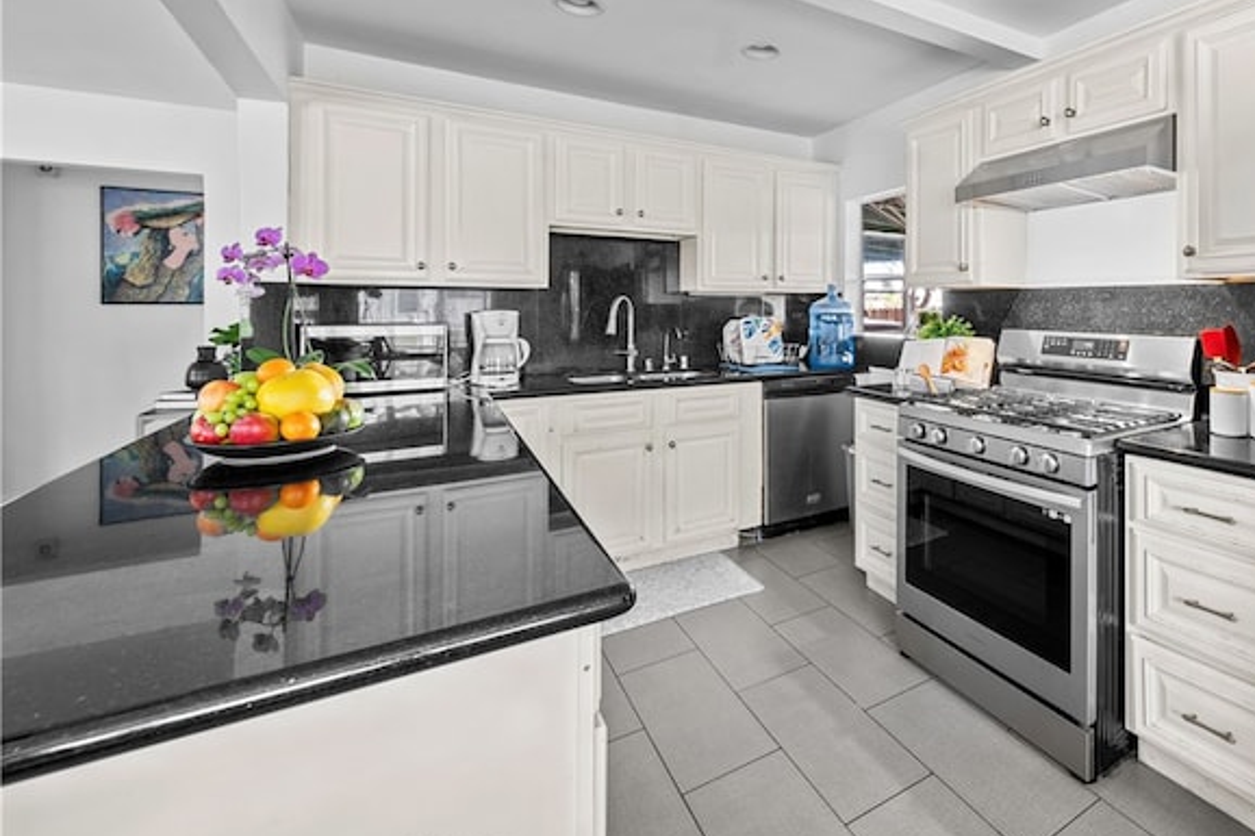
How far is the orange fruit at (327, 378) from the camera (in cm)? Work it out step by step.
Opposite edges: (305, 363), (341, 401)
Actual size ≈ 11.6 cm
Size in pixels = √((341 − 305)² + (401 − 363)²) = 52 px
Focal length ≈ 640 px
Depth = focal length × actual size ÷ size in pixels = 640 × 11.6 ÷ 52 = 142.8 cm
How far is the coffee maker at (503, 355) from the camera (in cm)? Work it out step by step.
Opposite edges: (500, 309), (500, 391)
Actual size ≈ 40.1 cm
Size in pixels = 391 − 309 = 82 px
Depth = focal length × actual size ÷ size in pixels = 640 × 40.1 ÷ 82 = 313.0 cm
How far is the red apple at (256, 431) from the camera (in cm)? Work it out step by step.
Opposite edges: (228, 431), (279, 431)
Actual size ≈ 9.9 cm
Size in pixels = 279 − 228 = 51 px
Depth = focal length × actual size ÷ size in pixels = 640 × 9.9 ÷ 51 = 124.2 cm
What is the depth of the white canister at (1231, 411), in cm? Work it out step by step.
Opposite edges: (1228, 387), (1228, 437)
Actual size ≈ 14.6 cm
Size in pixels = 437 − 387 = 50 px
Depth = focal length × actual size ÷ size in pixels = 640 × 14.6 ÷ 50 = 186.9 cm
